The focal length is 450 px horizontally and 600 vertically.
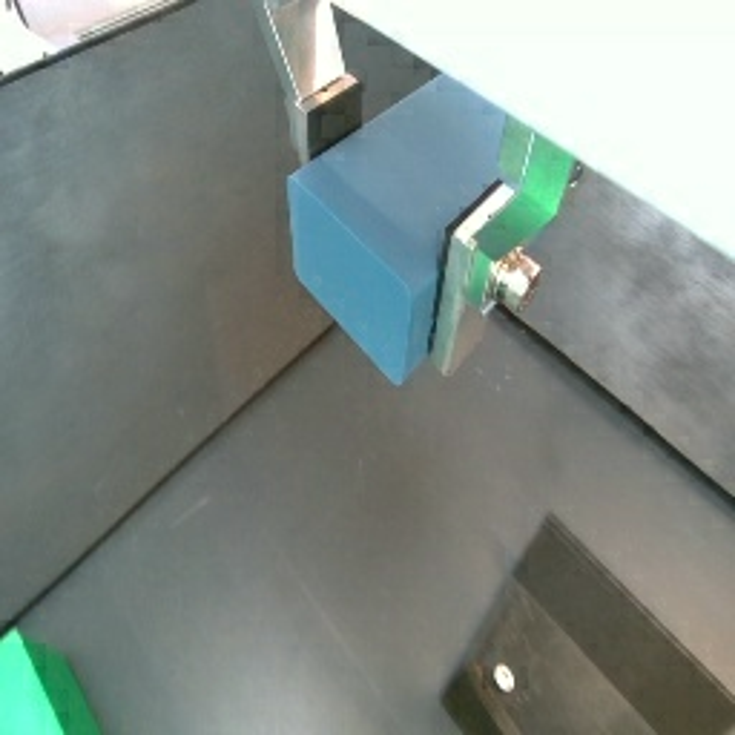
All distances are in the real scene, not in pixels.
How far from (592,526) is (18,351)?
15.41 inches

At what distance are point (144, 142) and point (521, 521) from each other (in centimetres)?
33.0

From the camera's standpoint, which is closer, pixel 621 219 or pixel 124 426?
pixel 124 426

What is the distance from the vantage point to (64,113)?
28.1cm

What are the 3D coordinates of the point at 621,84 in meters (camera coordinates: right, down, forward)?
(0.037, -0.030, 0.062)

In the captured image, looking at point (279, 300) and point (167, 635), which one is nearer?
point (167, 635)

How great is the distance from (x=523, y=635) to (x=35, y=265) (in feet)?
1.150

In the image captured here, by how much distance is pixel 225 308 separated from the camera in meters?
0.341

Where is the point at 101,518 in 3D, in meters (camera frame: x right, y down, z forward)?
(-0.174, 0.075, 0.302)

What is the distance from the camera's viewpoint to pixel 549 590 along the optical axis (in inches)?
11.20

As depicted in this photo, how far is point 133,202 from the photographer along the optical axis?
0.997ft

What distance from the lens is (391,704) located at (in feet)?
0.879

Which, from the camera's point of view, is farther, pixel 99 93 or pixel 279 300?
pixel 279 300

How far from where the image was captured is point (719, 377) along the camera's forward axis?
326 mm

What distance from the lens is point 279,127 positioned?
35.6 centimetres

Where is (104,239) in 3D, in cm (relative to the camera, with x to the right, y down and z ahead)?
(-16.8, -6.5, 29.6)

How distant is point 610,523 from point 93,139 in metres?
0.406

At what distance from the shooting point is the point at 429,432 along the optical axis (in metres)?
0.353

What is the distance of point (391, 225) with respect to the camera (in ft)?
0.412

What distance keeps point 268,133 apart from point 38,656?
296 mm

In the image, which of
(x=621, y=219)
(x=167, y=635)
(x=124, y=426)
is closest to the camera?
(x=167, y=635)

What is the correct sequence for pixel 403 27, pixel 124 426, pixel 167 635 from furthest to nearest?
pixel 124 426, pixel 167 635, pixel 403 27

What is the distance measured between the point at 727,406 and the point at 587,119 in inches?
13.82
